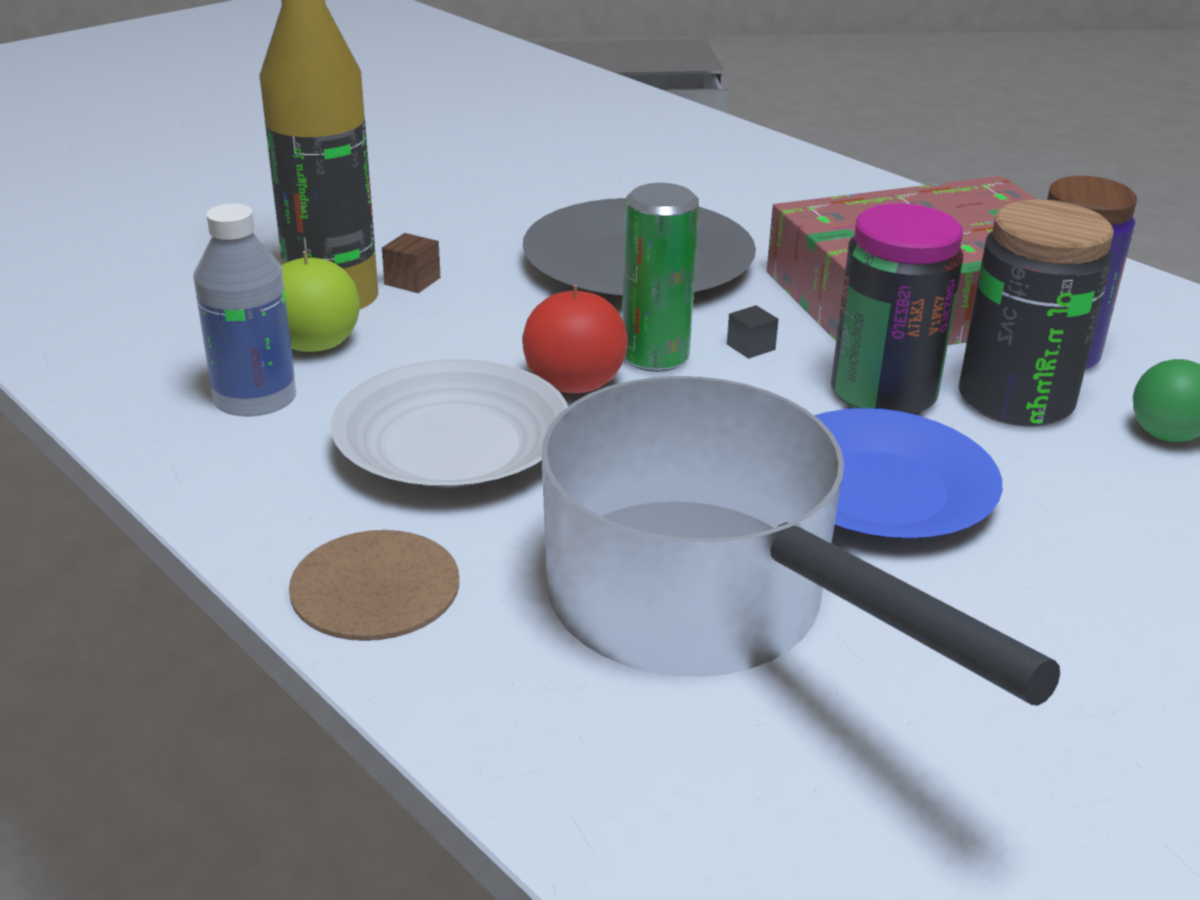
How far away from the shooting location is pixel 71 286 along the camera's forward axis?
113.7 cm

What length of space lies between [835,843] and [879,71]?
12.760 ft

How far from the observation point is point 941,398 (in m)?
1.009

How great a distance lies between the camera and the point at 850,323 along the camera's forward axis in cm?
96.1

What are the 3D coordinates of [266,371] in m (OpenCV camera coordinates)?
(-0.234, -0.055, 0.956)

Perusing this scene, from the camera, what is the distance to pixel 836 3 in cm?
449.2

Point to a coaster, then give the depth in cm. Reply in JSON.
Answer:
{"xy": [374, 585], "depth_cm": 80.8}

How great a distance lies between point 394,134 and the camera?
4.753ft

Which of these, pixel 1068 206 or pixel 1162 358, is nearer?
pixel 1068 206

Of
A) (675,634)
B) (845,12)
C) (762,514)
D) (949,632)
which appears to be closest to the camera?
(949,632)

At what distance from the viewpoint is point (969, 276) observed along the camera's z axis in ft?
3.434

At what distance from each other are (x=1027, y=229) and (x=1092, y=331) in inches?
3.58

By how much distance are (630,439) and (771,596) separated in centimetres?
16.4

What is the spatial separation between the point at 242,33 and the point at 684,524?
1.170m

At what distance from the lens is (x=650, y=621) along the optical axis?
28.88 inches

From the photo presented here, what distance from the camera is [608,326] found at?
970mm

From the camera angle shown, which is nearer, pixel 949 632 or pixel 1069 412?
pixel 949 632

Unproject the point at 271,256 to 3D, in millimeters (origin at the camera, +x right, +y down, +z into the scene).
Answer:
(-226, -133, 939)
